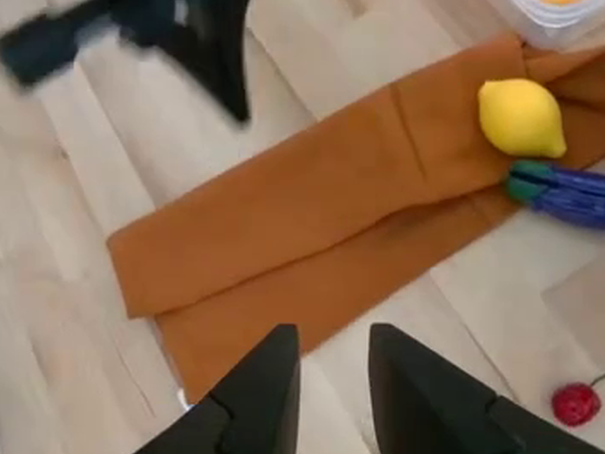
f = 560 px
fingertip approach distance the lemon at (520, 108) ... 24.9 centimetres
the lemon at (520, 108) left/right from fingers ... right: 12.9 centimetres
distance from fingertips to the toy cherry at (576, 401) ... 25.2 centimetres
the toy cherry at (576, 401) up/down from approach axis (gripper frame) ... down: 12.8 centimetres
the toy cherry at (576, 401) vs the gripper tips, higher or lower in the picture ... lower
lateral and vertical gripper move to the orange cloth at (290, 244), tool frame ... left: 1.0 centimetres, then down: 7.4 centimetres
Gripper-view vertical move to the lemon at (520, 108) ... up
